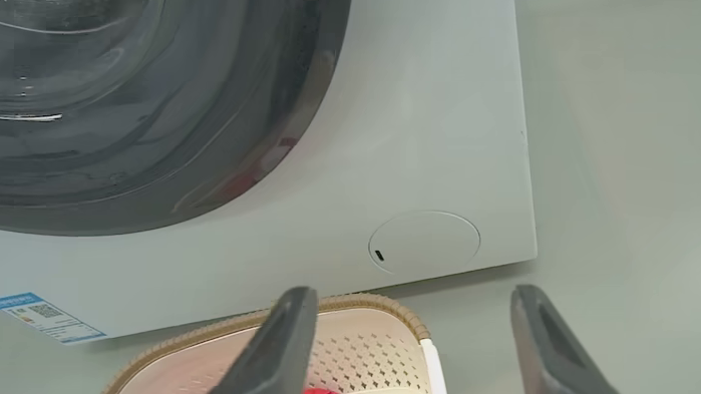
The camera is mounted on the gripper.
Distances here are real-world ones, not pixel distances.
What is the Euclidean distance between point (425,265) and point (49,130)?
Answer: 32.5 cm
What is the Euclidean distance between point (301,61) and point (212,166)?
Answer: 10.6 cm
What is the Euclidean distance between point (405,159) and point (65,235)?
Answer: 29.1 cm
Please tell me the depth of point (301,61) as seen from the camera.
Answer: 33.5 cm
